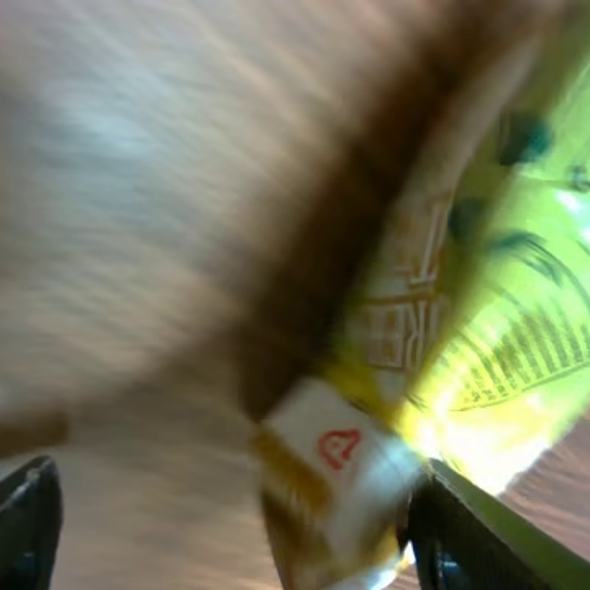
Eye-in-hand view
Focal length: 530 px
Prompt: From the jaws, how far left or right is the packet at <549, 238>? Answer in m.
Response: Right 0.056 m.

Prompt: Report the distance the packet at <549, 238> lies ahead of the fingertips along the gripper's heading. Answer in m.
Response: 0.017 m.

